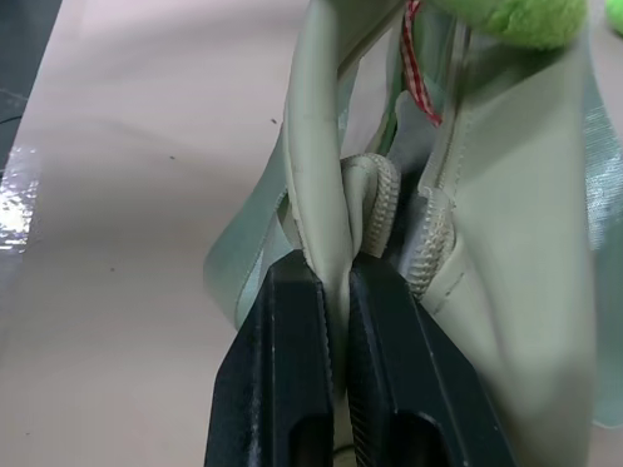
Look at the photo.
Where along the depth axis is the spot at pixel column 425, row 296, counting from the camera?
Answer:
9.9 centimetres
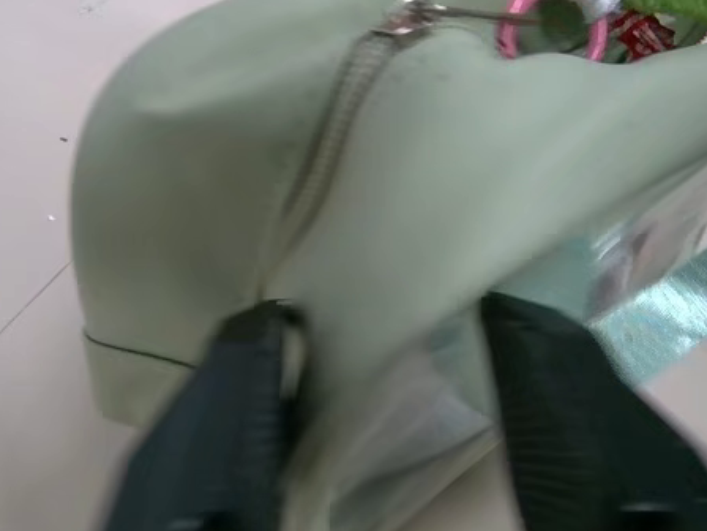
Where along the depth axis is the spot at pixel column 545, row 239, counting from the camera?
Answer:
10.0 centimetres
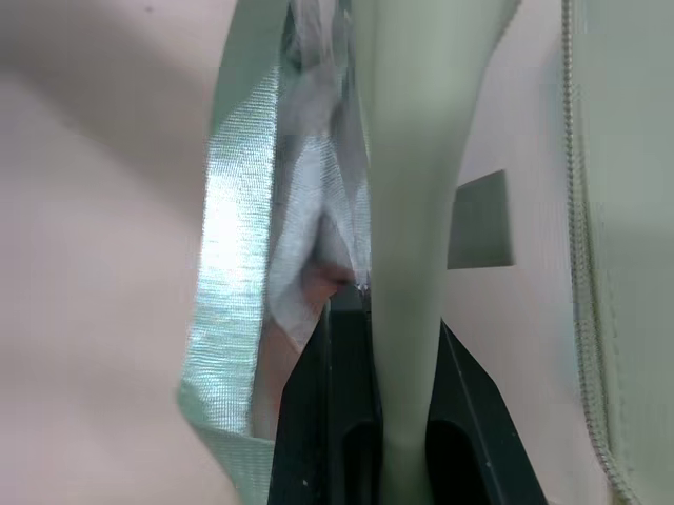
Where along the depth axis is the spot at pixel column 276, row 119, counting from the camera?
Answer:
10.1 centimetres
